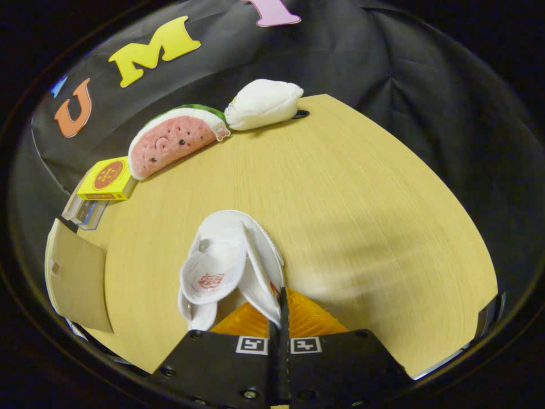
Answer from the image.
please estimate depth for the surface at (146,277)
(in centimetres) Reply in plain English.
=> Somewhere near 21.4 cm.
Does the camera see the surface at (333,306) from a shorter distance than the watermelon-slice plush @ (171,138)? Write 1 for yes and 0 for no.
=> 1
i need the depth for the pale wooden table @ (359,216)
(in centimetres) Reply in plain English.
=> 18.7 cm, roughly.
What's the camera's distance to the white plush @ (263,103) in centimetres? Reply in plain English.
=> Somewhere near 32.7 cm.
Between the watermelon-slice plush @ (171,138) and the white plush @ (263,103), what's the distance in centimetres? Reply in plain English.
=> It comes to 23.2 cm.
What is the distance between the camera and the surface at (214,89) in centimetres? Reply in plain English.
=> 49.8 cm from the camera.
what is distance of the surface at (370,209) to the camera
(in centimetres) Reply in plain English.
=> I'd say 18.8 cm.
